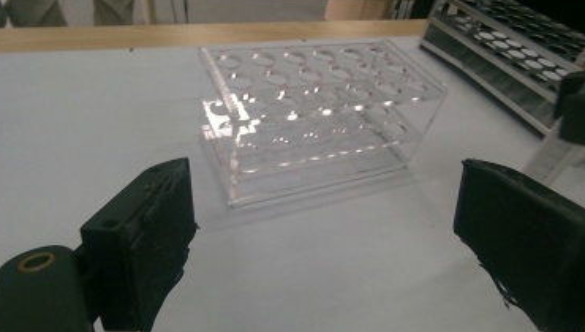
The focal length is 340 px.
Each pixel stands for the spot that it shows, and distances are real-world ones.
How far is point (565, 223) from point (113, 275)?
0.09m

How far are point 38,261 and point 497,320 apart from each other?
8.96 inches

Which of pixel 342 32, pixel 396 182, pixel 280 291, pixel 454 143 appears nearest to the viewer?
pixel 280 291

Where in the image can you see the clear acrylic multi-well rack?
(318, 117)

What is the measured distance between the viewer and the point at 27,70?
0.30 m

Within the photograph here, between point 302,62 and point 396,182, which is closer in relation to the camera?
point 302,62

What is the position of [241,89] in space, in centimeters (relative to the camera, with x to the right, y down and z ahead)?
(-3.0, -4.5, 20.3)

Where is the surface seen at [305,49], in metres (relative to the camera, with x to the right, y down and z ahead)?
(0.010, -0.086, 0.255)

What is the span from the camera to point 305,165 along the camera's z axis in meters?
0.26

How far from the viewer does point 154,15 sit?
142.9 centimetres

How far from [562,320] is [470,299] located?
0.508 ft

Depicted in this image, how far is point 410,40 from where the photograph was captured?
48.8 cm

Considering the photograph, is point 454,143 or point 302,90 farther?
point 454,143

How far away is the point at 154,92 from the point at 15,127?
0.345 feet

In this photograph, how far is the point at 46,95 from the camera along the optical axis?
0.28m

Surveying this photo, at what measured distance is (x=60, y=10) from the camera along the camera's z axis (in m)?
1.15

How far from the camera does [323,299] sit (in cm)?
19.1

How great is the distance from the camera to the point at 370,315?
188 mm
